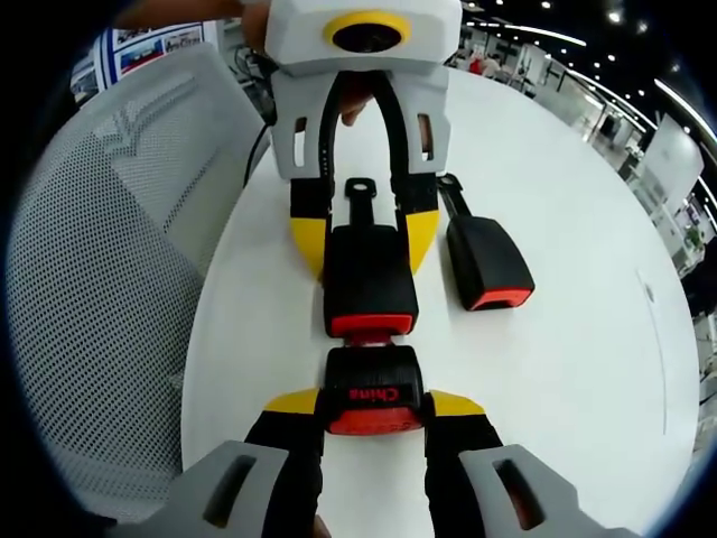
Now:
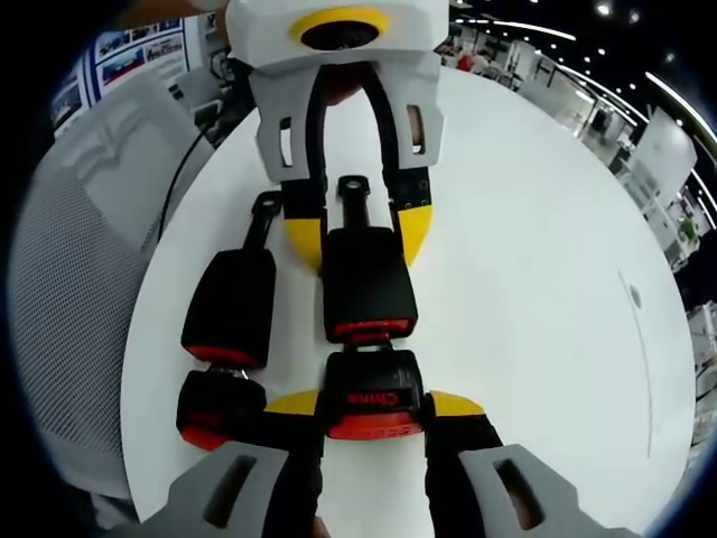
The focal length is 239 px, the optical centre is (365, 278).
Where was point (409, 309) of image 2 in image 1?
moved
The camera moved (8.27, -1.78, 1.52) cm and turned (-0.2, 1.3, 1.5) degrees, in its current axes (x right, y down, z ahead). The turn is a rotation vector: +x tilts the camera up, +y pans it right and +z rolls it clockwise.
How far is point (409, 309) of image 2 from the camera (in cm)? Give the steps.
Same point in image 1: it moved, so can't triangulate
Depth by eye ≈ 13.0 cm
